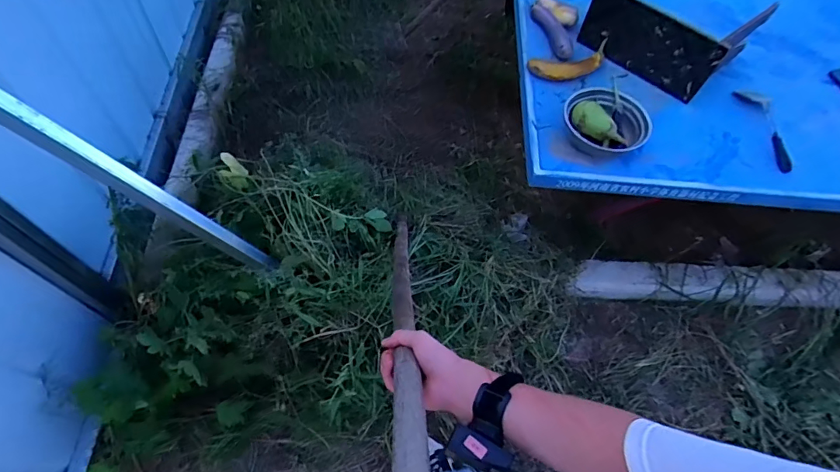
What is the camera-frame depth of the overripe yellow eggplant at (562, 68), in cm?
131.7
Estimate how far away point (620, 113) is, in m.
1.156
